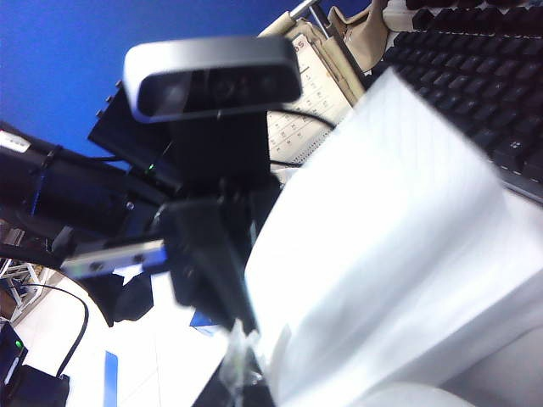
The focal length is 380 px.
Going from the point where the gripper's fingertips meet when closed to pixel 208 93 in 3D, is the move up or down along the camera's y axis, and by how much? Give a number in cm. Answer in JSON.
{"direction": "up", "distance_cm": 8.2}

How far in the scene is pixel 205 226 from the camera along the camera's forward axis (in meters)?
0.176

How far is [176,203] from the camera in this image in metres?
0.181

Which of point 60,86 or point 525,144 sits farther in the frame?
point 60,86

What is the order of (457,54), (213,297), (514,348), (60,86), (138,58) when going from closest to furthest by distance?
(138,58)
(213,297)
(514,348)
(457,54)
(60,86)

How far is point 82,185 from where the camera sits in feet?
0.870

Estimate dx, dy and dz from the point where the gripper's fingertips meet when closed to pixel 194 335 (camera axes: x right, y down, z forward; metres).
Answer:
(-0.076, 0.102, 0.309)

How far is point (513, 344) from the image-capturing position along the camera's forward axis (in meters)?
0.216

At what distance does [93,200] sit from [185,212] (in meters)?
0.123

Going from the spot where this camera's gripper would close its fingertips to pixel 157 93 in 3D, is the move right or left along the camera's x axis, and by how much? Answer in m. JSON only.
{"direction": "left", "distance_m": 0.039}

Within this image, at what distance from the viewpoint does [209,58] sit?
153 millimetres

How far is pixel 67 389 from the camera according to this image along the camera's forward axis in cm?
49.2

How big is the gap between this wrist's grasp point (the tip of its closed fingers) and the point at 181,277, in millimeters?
104

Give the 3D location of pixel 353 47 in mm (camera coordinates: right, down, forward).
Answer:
(99, -200, 498)

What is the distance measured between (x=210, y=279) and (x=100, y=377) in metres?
0.401

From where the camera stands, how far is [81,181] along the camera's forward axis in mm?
265

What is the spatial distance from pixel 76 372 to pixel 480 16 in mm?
618

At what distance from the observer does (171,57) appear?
6.01 inches

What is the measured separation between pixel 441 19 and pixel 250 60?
0.314 m

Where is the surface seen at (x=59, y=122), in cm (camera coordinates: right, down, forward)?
(-31.7, -11.7, 56.8)

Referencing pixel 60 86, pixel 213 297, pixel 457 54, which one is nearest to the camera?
pixel 213 297

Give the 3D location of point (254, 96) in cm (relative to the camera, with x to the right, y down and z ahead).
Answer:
(-0.9, -4.6, 16.7)

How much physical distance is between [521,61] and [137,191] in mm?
292

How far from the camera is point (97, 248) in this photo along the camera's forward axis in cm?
19.5

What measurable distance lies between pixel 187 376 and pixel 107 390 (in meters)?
0.148

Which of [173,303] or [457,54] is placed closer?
[457,54]

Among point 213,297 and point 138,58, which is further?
point 213,297
